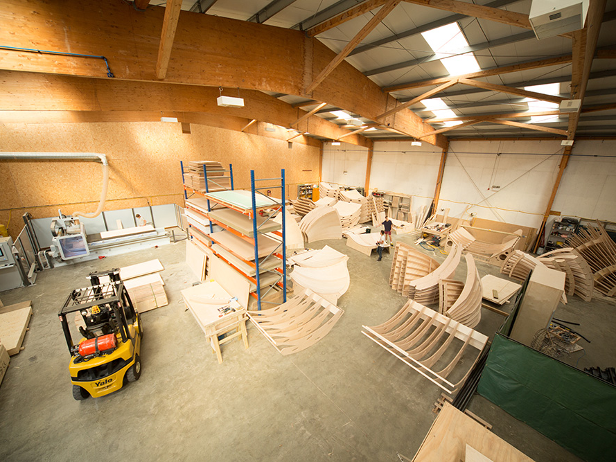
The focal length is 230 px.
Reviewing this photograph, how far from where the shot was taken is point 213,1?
4.33 meters

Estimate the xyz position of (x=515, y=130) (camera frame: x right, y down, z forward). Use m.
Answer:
(9.89, -4.78, 10.74)

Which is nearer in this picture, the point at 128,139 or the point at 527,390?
the point at 527,390

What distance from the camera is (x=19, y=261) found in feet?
24.1

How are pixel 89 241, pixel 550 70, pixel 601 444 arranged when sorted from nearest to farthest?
1. pixel 601 444
2. pixel 550 70
3. pixel 89 241

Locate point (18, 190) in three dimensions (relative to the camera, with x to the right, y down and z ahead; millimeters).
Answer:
(-10364, -1449, 8691)

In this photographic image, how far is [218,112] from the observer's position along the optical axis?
9651mm

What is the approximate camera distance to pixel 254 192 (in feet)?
16.9

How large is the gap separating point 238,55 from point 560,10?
17.1ft

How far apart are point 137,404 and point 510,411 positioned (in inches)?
249

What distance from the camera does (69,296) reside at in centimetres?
414

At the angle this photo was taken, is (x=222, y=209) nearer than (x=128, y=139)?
Yes

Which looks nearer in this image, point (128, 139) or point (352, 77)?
point (352, 77)

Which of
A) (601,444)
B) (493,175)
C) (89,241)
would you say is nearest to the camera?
(601,444)

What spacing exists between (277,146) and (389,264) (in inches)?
452

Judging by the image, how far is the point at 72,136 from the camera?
9.24m

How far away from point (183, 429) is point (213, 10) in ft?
25.0

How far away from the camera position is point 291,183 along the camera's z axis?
18046 mm

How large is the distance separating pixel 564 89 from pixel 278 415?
387 inches

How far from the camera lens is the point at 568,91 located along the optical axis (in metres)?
5.82

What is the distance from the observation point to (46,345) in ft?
17.2

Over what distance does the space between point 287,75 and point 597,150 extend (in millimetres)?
13368

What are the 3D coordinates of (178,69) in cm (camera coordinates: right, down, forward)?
(-256, -322, 471)
